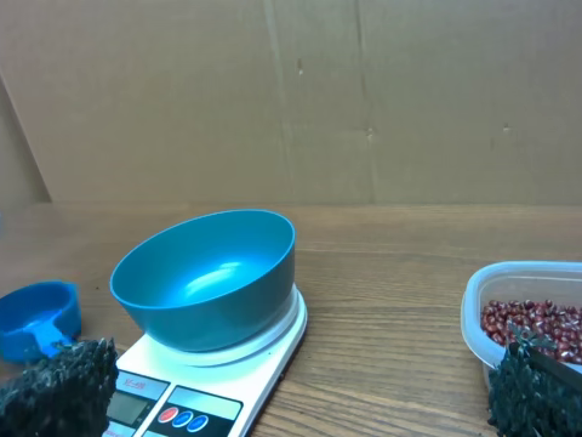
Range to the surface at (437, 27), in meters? 0.506 m
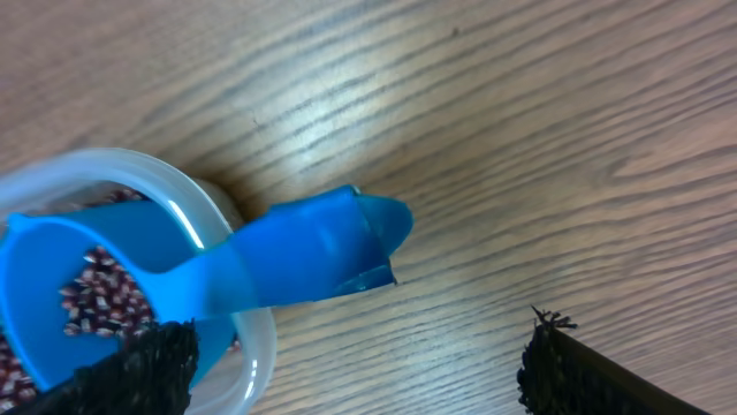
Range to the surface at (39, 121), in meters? 0.190 m
